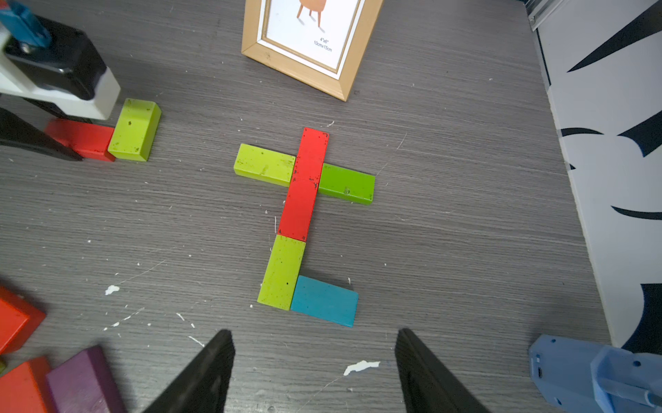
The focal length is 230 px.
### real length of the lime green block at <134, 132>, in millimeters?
62

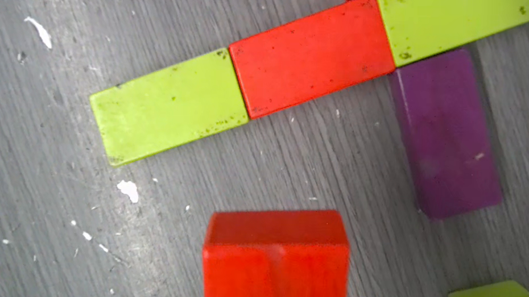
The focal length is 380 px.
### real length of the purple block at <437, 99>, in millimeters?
58

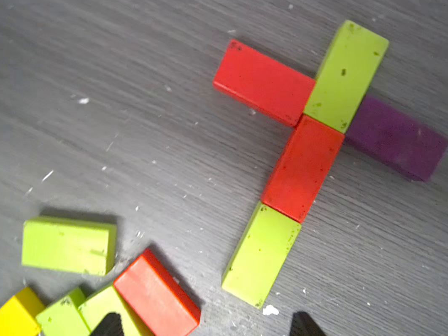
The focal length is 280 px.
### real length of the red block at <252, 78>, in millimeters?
58

